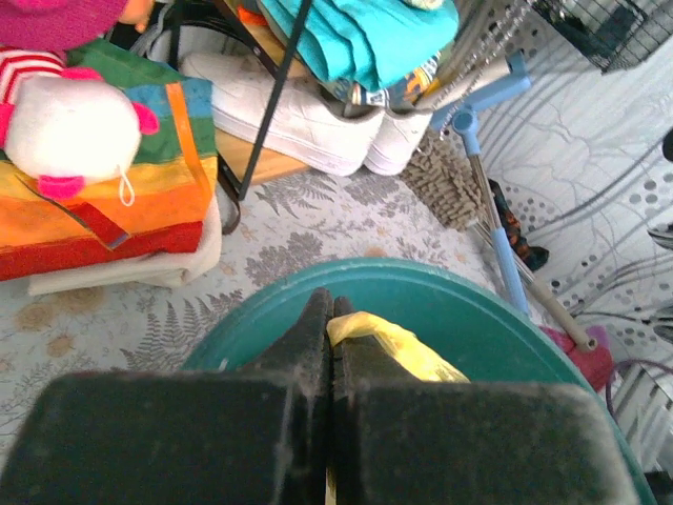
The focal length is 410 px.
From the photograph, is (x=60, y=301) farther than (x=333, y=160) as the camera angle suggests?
No

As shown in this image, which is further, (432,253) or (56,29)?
(432,253)

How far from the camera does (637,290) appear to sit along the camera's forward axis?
0.674 meters

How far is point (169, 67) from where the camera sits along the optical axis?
52.1cm

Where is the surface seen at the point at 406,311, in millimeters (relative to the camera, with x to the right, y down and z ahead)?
(36, 27, 208)

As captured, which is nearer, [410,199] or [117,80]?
[117,80]

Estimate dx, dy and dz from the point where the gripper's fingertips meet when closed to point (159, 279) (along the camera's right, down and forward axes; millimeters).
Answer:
(-188, 5, 286)

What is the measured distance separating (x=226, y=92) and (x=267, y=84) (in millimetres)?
57

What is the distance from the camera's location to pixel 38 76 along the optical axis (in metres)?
0.406

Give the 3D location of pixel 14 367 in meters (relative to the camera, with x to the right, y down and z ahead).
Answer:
(-0.289, 0.097, 0.361)

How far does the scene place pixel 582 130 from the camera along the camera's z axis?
660mm

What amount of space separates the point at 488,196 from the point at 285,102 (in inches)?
14.60

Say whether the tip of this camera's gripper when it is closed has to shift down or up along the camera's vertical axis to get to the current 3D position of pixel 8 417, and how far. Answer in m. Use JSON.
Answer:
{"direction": "down", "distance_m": 0.118}

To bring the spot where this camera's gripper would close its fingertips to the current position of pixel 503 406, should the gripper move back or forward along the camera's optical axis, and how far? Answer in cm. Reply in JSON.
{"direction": "back", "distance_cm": 11.6}

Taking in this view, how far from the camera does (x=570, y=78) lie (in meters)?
0.646

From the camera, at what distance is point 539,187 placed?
0.742m

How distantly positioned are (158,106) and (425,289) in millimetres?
452

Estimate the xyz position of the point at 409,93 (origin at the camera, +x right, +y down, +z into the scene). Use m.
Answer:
(0.085, -0.192, 0.468)

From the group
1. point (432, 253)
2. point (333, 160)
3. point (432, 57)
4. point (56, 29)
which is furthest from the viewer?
point (432, 253)

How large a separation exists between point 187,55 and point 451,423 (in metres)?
0.670

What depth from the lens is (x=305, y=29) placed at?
391 mm

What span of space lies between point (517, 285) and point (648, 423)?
310 mm

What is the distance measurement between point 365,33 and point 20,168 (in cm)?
36.3

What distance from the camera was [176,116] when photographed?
51.9cm

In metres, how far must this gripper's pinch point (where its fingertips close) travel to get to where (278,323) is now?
0.044

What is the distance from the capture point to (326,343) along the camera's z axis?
0.098 metres

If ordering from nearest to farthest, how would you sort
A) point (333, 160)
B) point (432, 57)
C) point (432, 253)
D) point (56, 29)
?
point (56, 29) → point (432, 57) → point (333, 160) → point (432, 253)
